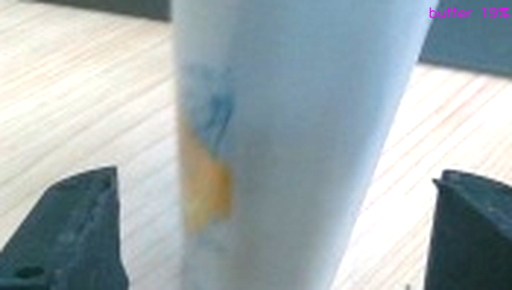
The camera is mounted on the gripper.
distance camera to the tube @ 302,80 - 0.09 metres.
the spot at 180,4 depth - 0.09 metres.
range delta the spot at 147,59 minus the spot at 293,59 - 0.12 metres.
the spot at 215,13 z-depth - 0.08 metres.
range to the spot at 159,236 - 0.16 metres.
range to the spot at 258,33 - 0.08 metres.
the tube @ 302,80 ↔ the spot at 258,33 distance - 0.01 metres.
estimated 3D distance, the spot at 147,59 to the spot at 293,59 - 0.13 metres.
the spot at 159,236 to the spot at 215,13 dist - 0.09 metres.
